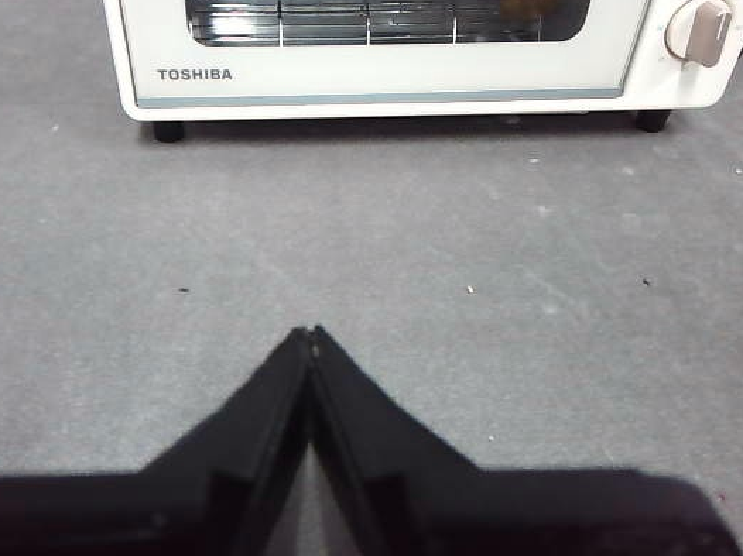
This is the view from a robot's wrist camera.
1. find the forward offset of the oven at [627, 33] from the fingertips along the gripper's axis
~11.0 inches.
2. What lateral offset separates the oven at [627, 33] from the gripper's fingertips?
7.2 inches to the right.
3. If I want the jaws centered on the oven at [627, 33] vertically in the wrist view, how far up or down do I go?
1.6 inches up.
